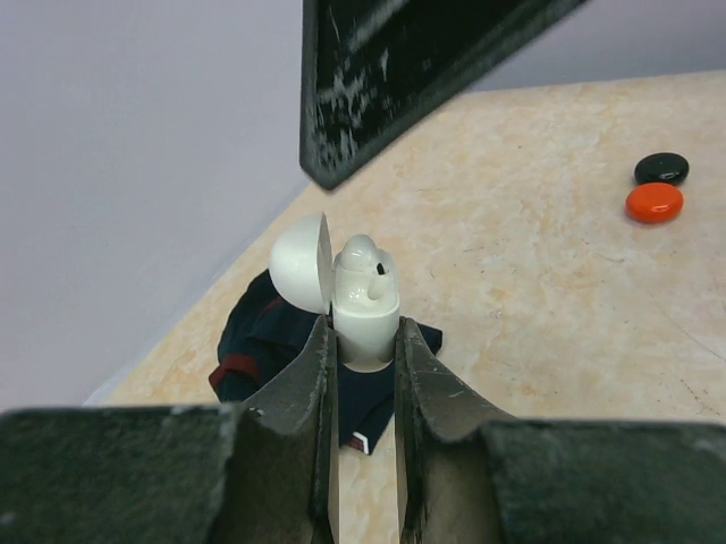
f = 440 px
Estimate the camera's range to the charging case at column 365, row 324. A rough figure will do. 124mm
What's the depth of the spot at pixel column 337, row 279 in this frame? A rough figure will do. 131mm
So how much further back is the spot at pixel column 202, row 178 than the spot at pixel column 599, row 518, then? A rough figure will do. 620mm
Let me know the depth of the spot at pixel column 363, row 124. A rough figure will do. 111mm
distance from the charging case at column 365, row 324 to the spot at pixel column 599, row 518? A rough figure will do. 91mm
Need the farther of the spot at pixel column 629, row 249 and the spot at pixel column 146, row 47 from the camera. the spot at pixel column 146, row 47
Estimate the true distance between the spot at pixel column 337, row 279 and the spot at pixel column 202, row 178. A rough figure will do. 593mm
